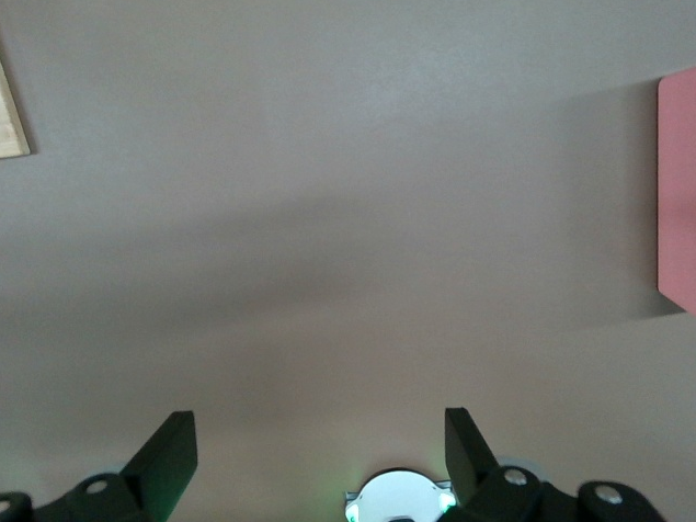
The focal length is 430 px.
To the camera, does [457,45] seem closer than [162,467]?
No

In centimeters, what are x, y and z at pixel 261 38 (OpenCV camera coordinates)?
(-10.8, -27.8, 52.8)

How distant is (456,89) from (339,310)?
1.121 ft

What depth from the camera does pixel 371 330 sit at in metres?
0.636

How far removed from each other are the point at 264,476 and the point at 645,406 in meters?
0.629

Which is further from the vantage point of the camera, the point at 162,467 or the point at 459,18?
the point at 459,18

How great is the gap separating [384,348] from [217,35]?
0.482 meters

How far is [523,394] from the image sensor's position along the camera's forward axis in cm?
66.2

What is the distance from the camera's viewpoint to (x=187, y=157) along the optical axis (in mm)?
570

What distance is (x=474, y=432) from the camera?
12.8 cm

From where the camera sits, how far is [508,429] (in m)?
0.681

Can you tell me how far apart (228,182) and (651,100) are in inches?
22.19

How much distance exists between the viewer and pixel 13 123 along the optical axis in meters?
0.548

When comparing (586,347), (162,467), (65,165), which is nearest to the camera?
(162,467)

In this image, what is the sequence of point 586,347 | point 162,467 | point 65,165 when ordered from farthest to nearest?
point 586,347 > point 65,165 > point 162,467

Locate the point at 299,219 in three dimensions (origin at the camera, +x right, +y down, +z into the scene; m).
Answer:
(-0.067, -0.057, 0.591)

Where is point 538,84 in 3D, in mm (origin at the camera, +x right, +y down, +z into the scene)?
(244, -225, 537)

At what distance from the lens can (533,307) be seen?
0.622m

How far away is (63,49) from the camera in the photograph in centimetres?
53.6

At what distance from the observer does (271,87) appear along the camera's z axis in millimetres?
544

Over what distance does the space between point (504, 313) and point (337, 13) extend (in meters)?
0.466

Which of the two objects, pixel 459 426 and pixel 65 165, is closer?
pixel 459 426

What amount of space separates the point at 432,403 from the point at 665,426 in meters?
0.381
